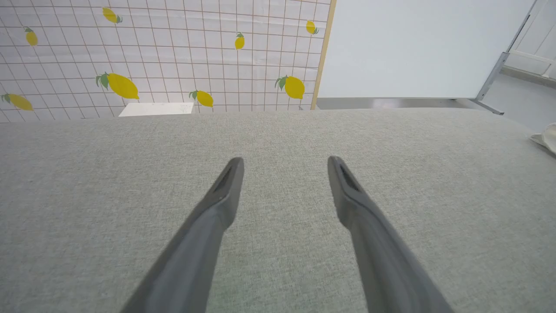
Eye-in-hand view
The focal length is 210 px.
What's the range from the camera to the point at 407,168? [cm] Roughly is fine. 23 centimetres
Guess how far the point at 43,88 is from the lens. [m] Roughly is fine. 0.63 metres
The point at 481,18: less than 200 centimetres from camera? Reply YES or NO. YES
